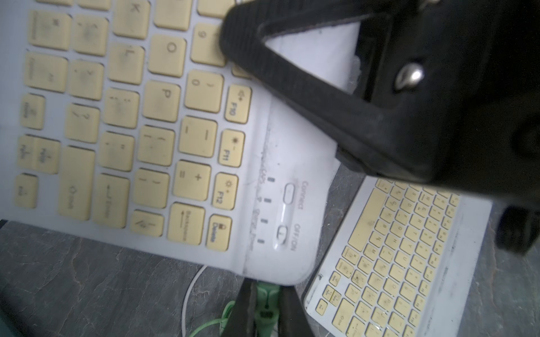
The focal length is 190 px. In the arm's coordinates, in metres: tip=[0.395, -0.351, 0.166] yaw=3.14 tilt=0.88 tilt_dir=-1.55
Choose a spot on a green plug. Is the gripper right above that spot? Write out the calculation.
Green plug: pixel (266, 306)
Spot straight below the gripper: (268, 277)
Gap right in the picture ≈ -0.001 m
Gap up in the picture ≈ -0.009 m
Picture right, in the arm's axes = (cos(yaw), sin(yaw)) = (cos(3.14), sin(3.14)) = (-1.000, 0.002)
Picture up, in the arm's axes = (-sin(yaw), cos(yaw)) = (-0.002, -1.000)
Move = gap right * picture right + gap up * picture up = -0.001 * (-1.000, 0.002) + (-0.009) * (-0.002, -1.000) = (0.001, 0.009) m
New position = tip + move = (0.395, -0.351) + (0.001, 0.009) = (0.396, -0.342) m
Distance to move = sqrt(0.001^2 + 0.009^2) = 0.009 m
Lined up (within 0.02 m)? 0.009 < 0.02, so yes
